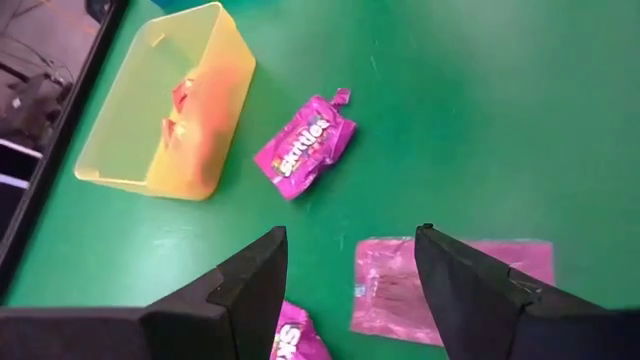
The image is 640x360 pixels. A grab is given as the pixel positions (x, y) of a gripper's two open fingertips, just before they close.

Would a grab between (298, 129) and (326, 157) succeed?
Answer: No

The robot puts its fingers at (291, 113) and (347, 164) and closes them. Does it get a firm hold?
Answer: Yes

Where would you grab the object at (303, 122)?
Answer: [[286, 115], [346, 170]]

